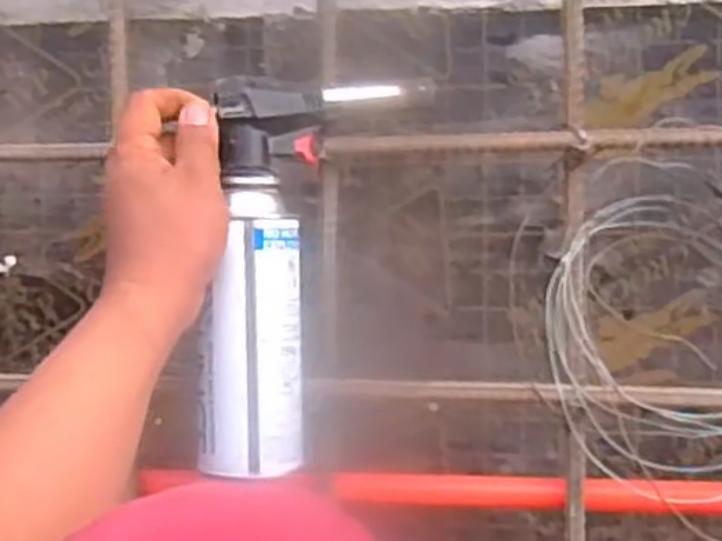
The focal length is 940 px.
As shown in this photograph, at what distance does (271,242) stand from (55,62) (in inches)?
10.59

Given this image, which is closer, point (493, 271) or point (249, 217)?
point (249, 217)

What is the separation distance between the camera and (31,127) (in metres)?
0.713

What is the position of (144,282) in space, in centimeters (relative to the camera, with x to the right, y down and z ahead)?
(-11.7, 0.6, 50.8)

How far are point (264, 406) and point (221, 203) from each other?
0.126m

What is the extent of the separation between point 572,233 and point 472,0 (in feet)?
0.663

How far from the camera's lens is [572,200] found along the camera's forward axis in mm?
604

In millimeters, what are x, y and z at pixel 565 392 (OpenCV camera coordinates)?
(126, 75, 579)

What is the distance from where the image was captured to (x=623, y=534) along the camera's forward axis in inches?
27.06

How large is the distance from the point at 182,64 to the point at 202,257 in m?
0.222

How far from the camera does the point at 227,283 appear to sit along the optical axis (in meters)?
0.562

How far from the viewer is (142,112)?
0.558 meters

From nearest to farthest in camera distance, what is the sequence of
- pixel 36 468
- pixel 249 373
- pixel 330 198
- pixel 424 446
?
pixel 36 468 < pixel 249 373 < pixel 330 198 < pixel 424 446

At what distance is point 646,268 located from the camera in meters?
0.679

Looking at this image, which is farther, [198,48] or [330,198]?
[198,48]

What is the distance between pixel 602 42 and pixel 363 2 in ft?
0.574

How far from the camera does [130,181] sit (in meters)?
0.524

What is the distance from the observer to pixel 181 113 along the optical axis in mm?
570

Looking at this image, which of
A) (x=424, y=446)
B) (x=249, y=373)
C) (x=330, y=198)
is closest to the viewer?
(x=249, y=373)

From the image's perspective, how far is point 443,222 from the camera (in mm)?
685

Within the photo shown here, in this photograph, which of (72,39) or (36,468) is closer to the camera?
(36,468)

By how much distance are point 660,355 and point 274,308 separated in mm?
297

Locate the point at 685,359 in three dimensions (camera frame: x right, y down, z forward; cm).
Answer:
(23.6, 6.5, 68.5)
